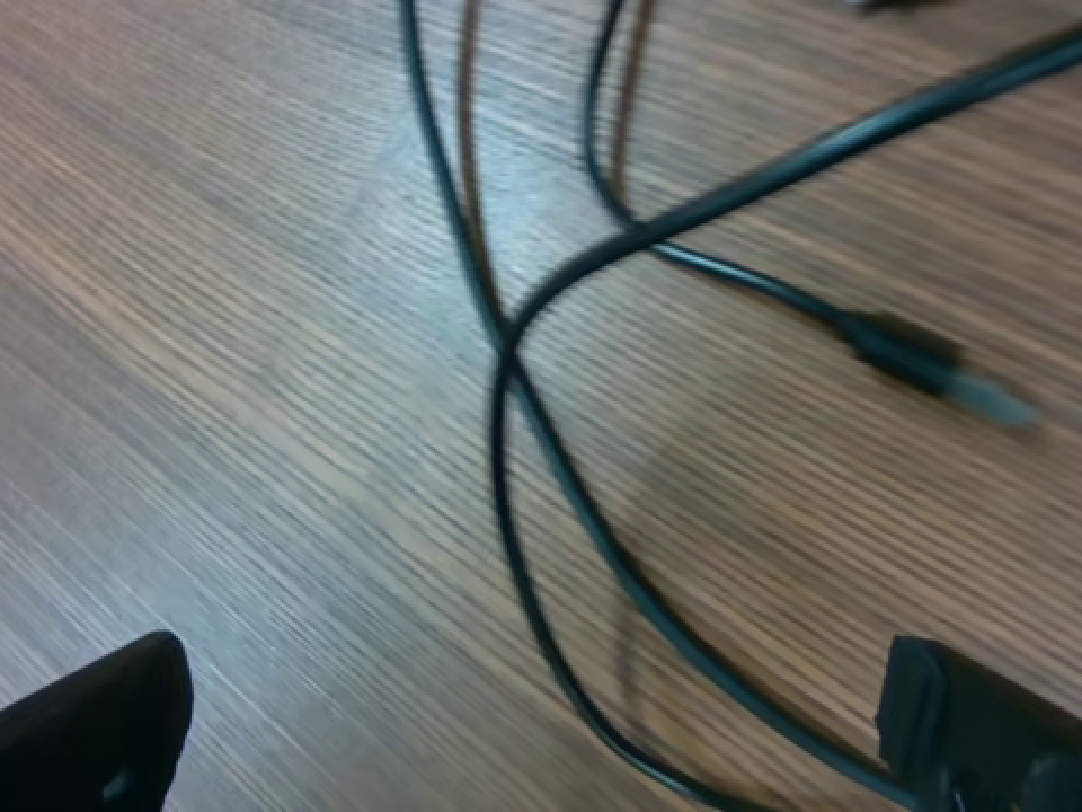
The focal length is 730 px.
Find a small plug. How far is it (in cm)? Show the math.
Position in the image: (911, 352)
Endpoints: (848, 322), (1035, 416)
Size in pixels = √((1035 - 848)² + (416 - 322)²) = 209 px
Actual size ≈ 3.6 cm
Depth = focal length × actual size / size in pixels = 730 × 3.6 / 209 = 12.6 cm
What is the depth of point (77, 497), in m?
0.203
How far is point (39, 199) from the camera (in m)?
0.219
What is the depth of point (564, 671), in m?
0.152
